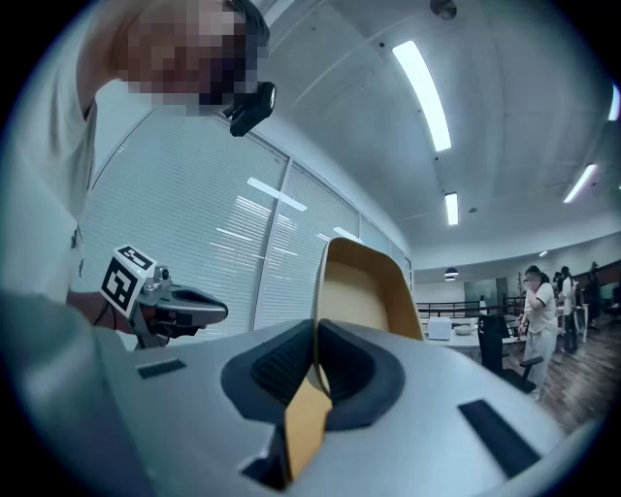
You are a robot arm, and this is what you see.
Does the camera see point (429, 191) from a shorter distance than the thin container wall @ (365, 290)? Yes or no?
no
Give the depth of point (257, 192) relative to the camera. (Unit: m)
0.941m or so.
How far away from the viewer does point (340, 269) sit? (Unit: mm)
Its depth is about 179mm.
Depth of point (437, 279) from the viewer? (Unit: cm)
444.5cm or so.
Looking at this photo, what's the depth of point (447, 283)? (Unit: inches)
I'd say 163.4in.
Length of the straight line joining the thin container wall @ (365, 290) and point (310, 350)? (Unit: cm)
My estimate is 10.5cm.
